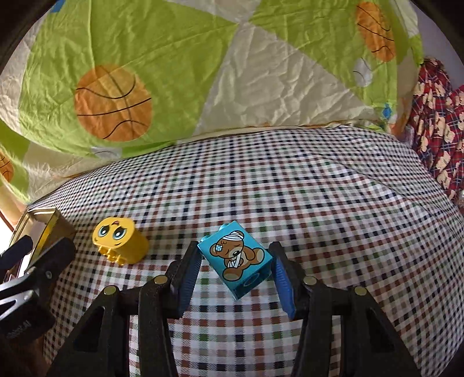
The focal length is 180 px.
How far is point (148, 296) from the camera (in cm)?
6.1
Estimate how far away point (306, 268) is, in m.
0.13
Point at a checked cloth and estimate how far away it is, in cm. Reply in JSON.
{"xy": [319, 203], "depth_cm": 18.3}
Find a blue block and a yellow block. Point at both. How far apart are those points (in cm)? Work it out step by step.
Blue block: at (236, 262), depth ≈ 9.7 cm
Yellow block: at (119, 242), depth ≈ 13.7 cm
Gap in the image plane ≈ 10.8 cm
Depth gap = 13.7 − 9.7 = 4.0 cm
Straight-line distance = √(gap in the image plane² + depth gap²) = √(10.8² + 4.0²) = 11.5 cm
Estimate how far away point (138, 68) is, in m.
0.19
